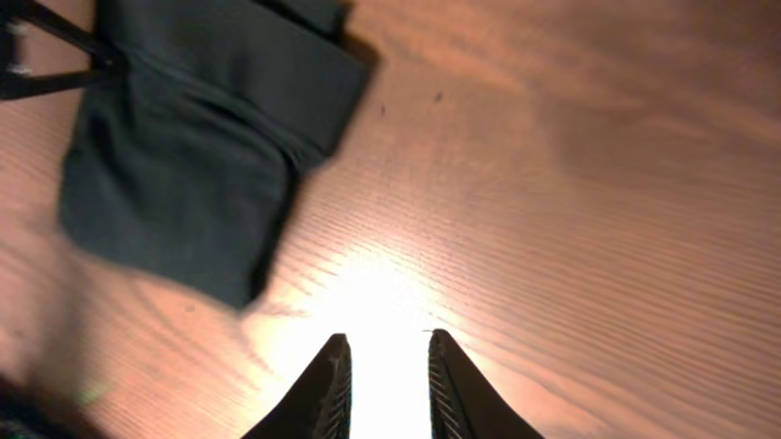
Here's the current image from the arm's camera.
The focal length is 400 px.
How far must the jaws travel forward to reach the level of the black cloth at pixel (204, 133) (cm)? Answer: 22.6
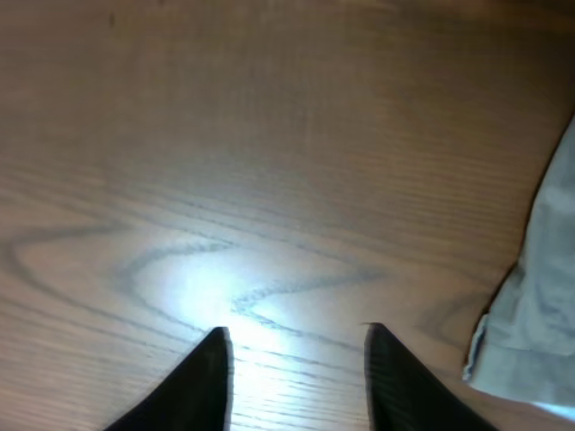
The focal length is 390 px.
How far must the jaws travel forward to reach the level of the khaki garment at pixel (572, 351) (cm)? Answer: 13.7
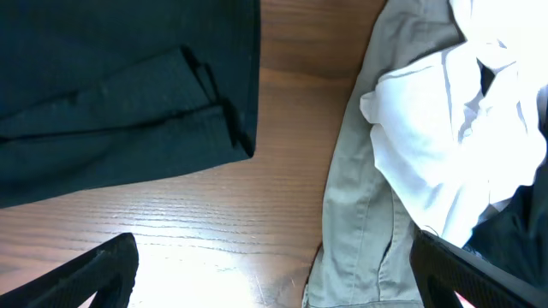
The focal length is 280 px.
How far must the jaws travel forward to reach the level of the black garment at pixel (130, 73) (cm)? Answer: 19.5
